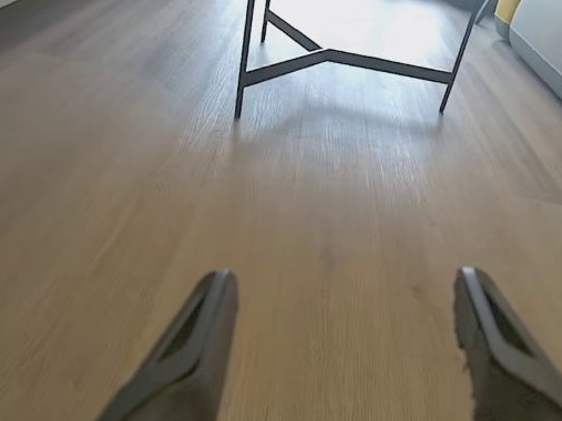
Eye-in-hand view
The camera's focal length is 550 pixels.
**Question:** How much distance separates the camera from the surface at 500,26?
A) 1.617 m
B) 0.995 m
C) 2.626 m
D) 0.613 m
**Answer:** C

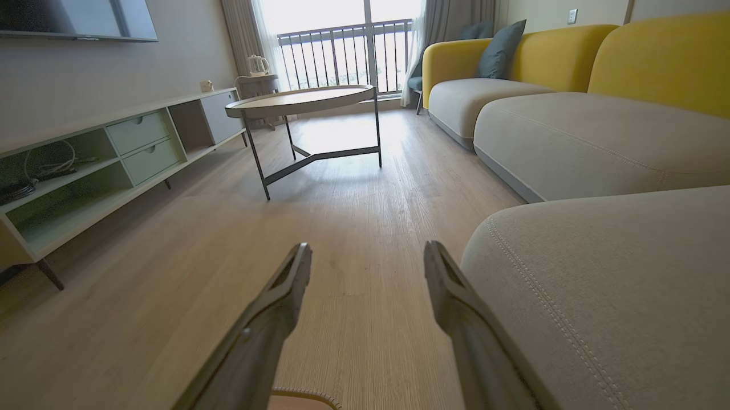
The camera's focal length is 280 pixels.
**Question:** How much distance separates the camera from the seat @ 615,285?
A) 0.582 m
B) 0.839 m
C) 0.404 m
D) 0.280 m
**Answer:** D

